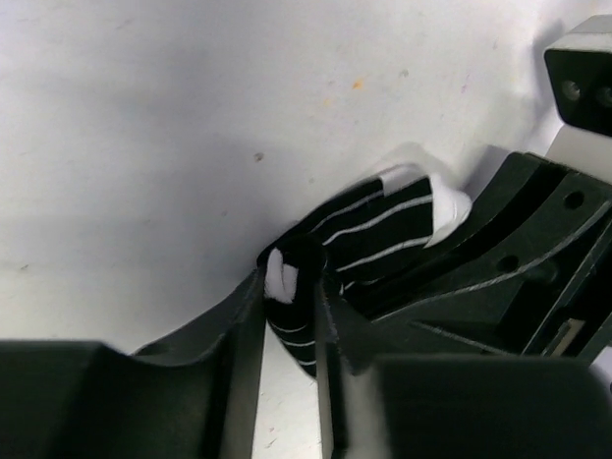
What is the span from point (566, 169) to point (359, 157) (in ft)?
0.30

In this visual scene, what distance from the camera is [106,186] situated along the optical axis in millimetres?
109

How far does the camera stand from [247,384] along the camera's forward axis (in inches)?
3.87

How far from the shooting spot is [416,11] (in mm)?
132

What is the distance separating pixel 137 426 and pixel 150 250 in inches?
3.51

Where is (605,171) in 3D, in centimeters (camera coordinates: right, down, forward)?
(12.7, -2.5, 16.2)

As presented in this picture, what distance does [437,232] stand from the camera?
0.560 ft

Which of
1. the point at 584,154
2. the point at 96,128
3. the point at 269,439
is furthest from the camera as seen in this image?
the point at 269,439

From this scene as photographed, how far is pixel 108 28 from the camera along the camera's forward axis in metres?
0.09

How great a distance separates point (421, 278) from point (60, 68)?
14.5cm

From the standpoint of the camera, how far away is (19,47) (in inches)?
3.33

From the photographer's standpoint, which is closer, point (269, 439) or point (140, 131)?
point (140, 131)

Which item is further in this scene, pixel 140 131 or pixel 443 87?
pixel 443 87

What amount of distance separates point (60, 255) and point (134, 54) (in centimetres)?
6.1

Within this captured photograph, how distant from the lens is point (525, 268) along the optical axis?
146mm

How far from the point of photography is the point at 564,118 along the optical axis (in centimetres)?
18.4

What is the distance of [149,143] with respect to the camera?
10.9 centimetres

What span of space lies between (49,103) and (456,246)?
0.507 feet

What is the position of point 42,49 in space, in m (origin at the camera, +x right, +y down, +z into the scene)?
(-0.060, -0.041, 0.087)

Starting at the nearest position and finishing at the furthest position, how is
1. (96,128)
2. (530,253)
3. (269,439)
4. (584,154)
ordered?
(96,128) < (530,253) < (584,154) < (269,439)

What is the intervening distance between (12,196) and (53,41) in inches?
1.58

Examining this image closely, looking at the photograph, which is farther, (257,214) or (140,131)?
(257,214)

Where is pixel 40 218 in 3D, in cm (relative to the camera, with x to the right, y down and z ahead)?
(-7.2, -0.3, 10.4)
